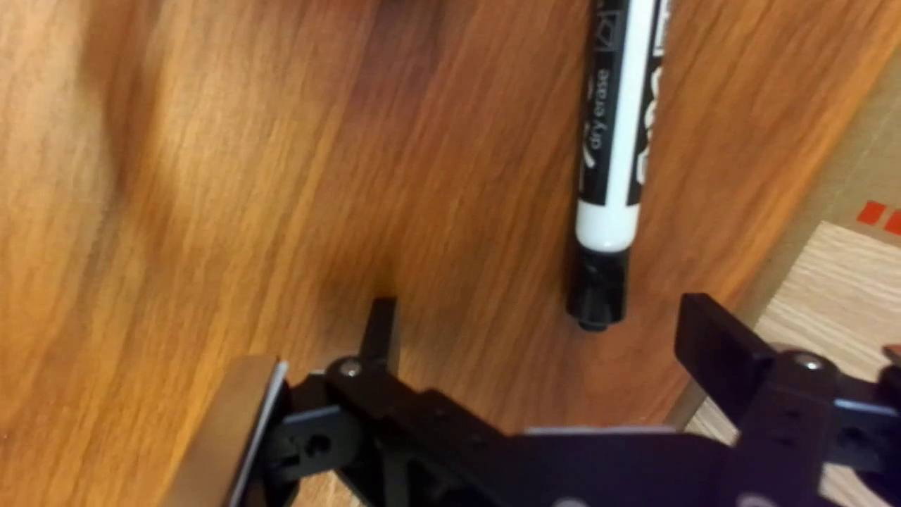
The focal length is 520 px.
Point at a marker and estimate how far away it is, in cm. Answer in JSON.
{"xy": [619, 127], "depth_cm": 13.6}
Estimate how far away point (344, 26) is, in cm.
13.0
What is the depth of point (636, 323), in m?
0.177
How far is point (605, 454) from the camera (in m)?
0.091
